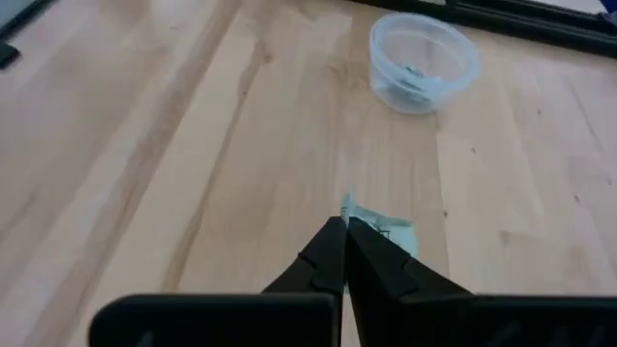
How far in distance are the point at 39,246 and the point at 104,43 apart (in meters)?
0.214

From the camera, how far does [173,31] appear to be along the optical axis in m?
0.343

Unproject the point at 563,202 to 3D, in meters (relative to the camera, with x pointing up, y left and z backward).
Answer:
(-0.026, -0.233, -0.283)

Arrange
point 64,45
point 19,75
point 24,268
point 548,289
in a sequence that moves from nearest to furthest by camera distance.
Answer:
1. point 24,268
2. point 548,289
3. point 19,75
4. point 64,45

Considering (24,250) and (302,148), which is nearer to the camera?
(24,250)

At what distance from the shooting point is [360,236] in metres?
0.087

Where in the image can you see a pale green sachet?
(399,234)

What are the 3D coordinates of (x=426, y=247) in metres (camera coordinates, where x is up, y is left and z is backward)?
(-0.057, -0.091, -0.241)

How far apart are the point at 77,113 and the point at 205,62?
0.122 metres

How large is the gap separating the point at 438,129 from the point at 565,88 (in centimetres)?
21.0

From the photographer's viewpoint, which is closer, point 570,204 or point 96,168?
point 96,168

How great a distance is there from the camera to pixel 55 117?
0.262 meters

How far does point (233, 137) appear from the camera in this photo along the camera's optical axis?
274 millimetres

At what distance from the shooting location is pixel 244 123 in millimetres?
285

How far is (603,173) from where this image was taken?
0.310 meters

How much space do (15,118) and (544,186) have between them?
46.3 centimetres

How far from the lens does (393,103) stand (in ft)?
1.046

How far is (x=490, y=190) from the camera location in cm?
27.9
